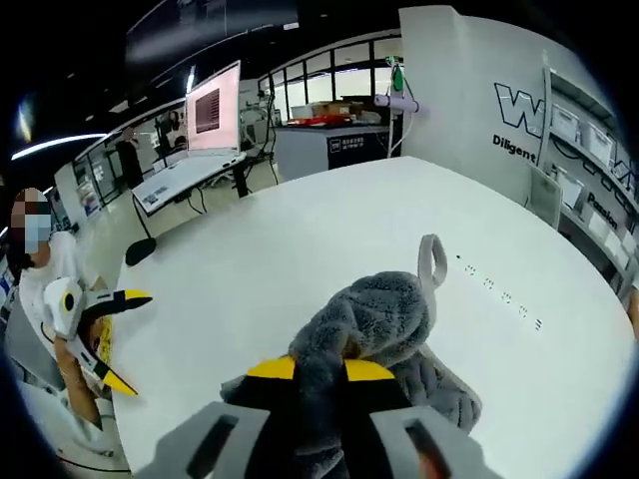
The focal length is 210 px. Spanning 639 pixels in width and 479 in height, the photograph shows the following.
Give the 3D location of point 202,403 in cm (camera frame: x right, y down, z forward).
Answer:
(-13.3, 16.6, 16.5)

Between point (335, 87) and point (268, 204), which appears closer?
point (268, 204)

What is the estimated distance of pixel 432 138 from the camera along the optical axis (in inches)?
73.50

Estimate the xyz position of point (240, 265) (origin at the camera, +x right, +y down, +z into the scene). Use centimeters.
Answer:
(-13.5, 1.6, 33.6)

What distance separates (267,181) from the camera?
292.3 cm

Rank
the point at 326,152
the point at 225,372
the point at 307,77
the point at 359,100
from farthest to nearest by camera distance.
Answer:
the point at 307,77, the point at 359,100, the point at 326,152, the point at 225,372

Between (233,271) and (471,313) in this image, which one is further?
(233,271)

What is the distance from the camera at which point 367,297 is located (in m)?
0.11

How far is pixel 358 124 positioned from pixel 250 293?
2175mm

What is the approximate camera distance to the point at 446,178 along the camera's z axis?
647 mm

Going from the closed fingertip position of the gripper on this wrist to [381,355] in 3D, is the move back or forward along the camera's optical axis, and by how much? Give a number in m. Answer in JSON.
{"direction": "back", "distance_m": 0.025}

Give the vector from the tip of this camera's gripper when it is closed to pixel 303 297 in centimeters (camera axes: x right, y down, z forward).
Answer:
(-3.5, 0.1, 15.3)

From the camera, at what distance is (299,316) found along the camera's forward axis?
257mm

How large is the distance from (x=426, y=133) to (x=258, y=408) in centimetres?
266.4

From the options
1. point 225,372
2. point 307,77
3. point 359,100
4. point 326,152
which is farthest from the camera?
point 307,77

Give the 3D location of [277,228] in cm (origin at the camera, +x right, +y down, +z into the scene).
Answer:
(-8.7, -5.8, 41.4)

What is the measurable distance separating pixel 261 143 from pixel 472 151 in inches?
148.42

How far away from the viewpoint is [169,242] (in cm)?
41.0

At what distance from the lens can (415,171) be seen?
27.07 inches

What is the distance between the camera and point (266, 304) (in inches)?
10.75

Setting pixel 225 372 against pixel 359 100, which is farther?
pixel 359 100

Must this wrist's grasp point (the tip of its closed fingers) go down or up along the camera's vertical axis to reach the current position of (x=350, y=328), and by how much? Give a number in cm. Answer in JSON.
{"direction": "up", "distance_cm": 2.0}

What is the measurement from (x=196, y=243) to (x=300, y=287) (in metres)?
0.27

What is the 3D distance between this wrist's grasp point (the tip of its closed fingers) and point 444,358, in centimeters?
16.2

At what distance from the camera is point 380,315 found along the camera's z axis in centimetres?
10.1

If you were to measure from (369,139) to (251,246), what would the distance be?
85.18 inches

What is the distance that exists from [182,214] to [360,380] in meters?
2.87
